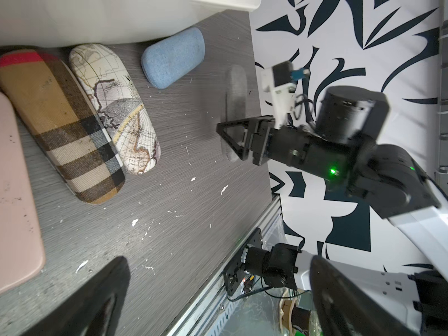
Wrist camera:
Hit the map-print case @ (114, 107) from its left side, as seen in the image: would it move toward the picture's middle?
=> yes
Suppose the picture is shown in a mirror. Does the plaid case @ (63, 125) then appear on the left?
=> no
